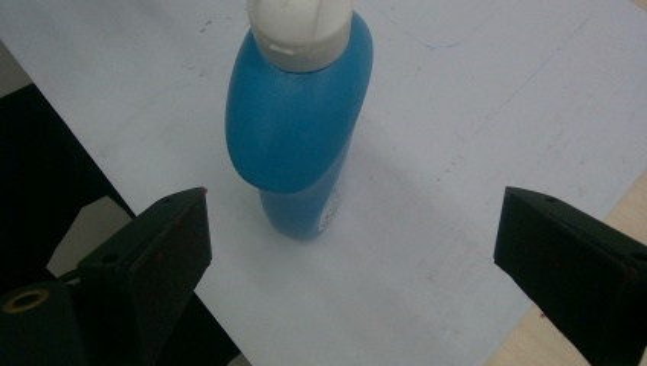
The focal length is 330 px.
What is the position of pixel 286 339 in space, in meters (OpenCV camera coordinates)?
(-0.032, 0.137, 0.289)

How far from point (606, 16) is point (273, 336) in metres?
0.476

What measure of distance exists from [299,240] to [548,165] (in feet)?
0.808

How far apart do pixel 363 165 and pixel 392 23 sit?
0.165m

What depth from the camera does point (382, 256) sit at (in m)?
0.303

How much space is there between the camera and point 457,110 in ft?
1.087

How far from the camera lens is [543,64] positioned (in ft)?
1.120

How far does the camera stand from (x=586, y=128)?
32.2 cm

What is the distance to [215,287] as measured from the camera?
30.8cm

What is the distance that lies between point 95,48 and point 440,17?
1.276 ft

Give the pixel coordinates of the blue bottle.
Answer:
[301,128]

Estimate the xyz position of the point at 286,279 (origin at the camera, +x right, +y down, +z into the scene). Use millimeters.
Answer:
(-34, 89, 303)

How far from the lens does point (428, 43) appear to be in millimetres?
351

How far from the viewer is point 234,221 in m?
0.321

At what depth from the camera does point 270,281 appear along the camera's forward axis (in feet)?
0.995
